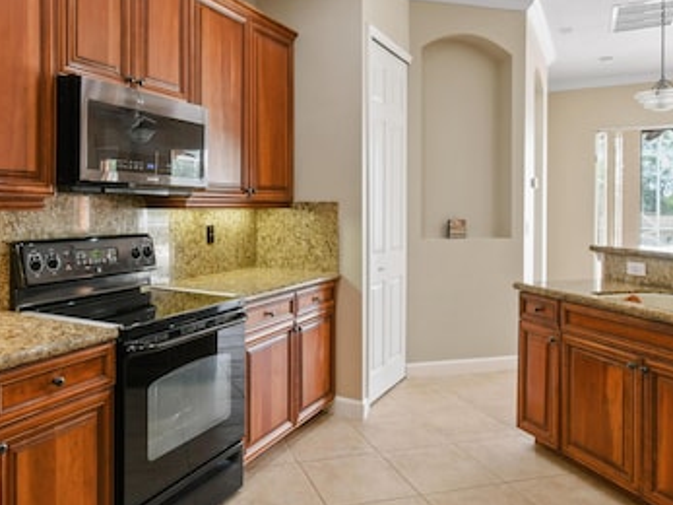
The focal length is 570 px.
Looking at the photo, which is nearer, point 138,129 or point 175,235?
point 138,129

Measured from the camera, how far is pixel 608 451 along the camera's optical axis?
274 cm

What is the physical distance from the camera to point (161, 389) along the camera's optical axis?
203 centimetres

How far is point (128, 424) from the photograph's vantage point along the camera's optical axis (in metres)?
1.88

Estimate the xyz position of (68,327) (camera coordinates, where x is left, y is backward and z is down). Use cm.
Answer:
(89, -180, 25)

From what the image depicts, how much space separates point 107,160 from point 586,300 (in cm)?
219

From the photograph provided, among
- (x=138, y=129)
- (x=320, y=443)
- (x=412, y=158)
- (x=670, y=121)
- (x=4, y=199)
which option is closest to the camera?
(x=4, y=199)

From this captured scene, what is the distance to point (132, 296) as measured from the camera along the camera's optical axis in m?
2.45

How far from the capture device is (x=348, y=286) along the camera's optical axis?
11.4 ft

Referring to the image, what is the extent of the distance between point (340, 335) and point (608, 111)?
557 cm

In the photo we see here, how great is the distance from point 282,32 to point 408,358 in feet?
8.32

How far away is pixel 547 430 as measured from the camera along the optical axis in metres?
3.09

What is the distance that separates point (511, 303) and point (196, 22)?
3.27m

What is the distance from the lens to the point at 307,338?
3.20 m

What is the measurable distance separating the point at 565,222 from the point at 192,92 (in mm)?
6088

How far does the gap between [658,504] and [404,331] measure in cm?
198

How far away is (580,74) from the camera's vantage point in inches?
282

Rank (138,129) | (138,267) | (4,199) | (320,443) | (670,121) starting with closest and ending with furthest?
(4,199)
(138,129)
(138,267)
(320,443)
(670,121)

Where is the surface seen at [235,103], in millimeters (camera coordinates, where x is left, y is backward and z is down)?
(553, -2969, -804)

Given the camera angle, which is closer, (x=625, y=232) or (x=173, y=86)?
(x=173, y=86)

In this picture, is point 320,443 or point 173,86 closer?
point 173,86

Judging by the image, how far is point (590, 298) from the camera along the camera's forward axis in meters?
2.74

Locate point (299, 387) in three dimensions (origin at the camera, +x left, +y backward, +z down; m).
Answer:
(0.22, -3.15, 0.74)
